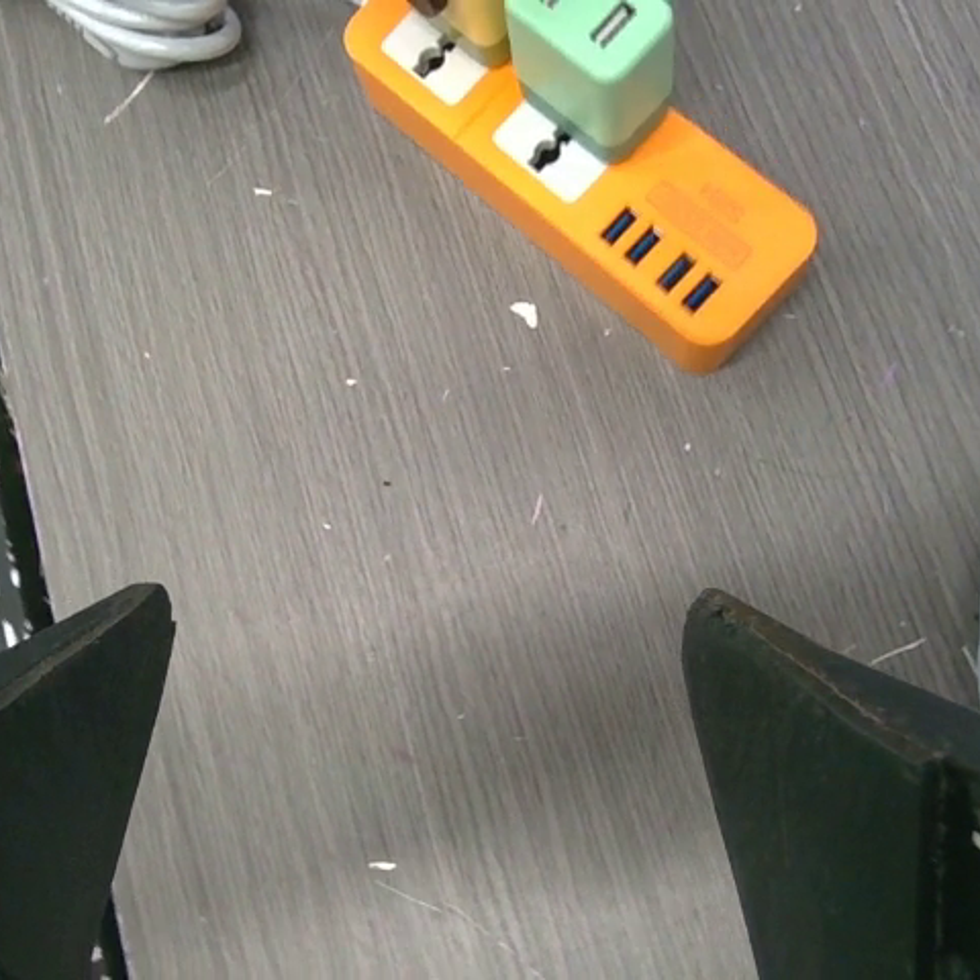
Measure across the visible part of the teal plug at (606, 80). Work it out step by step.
Actual size ≈ 4.1 cm
Endpoints: (521, 80), (672, 80)
Apparent size = 672 − 521 = 151 px
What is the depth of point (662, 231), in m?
0.247
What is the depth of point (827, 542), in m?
0.265
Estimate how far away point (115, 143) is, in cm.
33.0
